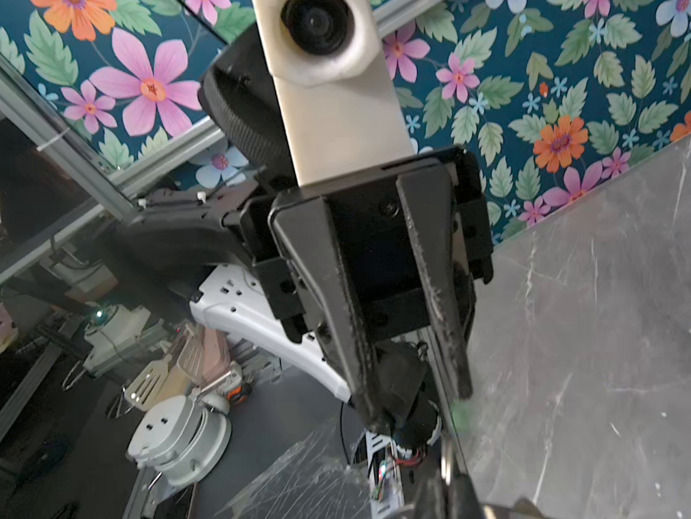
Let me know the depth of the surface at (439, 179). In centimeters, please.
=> 16.2
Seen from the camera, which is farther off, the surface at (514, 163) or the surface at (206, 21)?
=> surface at (514, 163)
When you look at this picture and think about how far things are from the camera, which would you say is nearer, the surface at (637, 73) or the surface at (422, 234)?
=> surface at (422, 234)
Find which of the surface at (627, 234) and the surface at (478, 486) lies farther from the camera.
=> surface at (627, 234)
